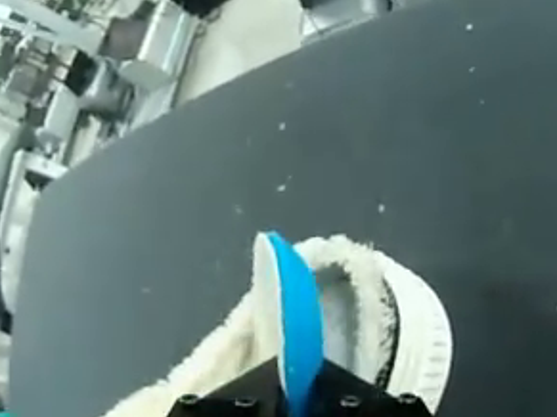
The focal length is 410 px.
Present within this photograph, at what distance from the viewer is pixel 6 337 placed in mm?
1030

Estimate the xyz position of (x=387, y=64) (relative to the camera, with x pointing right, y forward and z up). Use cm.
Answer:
(6.0, 21.0, 8.1)

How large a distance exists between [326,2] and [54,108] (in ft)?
8.240

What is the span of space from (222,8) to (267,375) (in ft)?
7.402

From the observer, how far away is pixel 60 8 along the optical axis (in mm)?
2002

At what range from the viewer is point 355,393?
8.7 centimetres

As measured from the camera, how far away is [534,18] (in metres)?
0.157

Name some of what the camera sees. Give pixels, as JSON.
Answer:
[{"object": "thin blue insole", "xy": [282, 312]}]

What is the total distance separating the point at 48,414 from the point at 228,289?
0.332 m

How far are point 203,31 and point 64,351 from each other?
6.652 ft

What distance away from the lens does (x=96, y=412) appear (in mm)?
297

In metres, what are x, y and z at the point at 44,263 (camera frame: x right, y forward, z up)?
(-0.324, 0.490, -0.073)

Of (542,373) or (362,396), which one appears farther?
(542,373)

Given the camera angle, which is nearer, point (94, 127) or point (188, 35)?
point (188, 35)

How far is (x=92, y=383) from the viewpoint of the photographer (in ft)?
1.025

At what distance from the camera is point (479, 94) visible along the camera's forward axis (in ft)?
0.553

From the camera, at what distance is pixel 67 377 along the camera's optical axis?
35.0 centimetres

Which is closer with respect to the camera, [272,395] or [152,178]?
[272,395]
